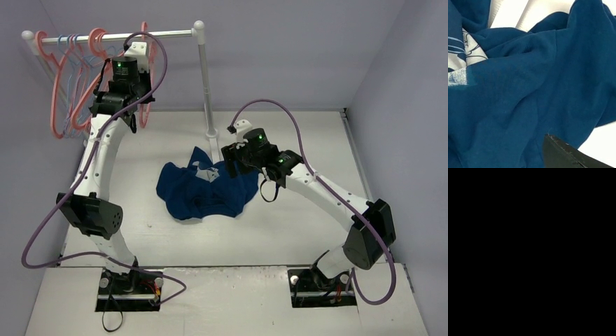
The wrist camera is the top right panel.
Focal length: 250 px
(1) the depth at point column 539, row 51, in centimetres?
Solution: Looks like 27.7 cm.
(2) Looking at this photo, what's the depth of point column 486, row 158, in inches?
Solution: 11.5 in.
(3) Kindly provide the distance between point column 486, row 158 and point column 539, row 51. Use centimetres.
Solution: It comes to 13.8 cm.
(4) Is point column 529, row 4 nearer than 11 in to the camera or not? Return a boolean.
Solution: false
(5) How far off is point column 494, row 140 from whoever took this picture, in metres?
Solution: Roughly 0.296 m.
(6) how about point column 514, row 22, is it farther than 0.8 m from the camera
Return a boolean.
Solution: false
